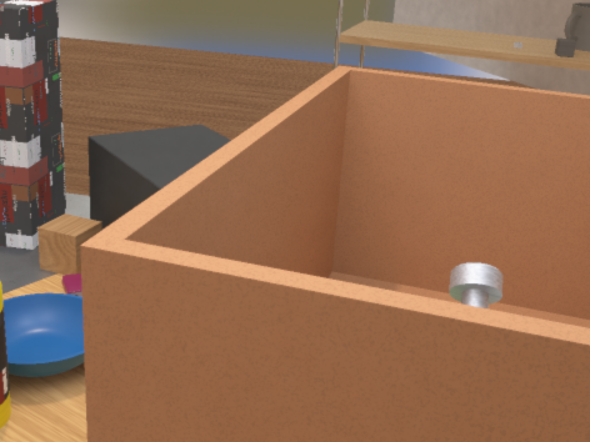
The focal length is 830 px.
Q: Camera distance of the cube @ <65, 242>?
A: 640 mm
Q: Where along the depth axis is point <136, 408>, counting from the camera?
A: 313 mm
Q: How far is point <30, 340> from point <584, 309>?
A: 404 mm
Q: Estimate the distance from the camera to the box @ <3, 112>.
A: 650 mm
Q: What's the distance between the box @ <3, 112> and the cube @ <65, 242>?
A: 115 mm
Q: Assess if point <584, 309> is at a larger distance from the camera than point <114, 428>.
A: yes
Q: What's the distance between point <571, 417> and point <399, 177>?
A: 390 mm
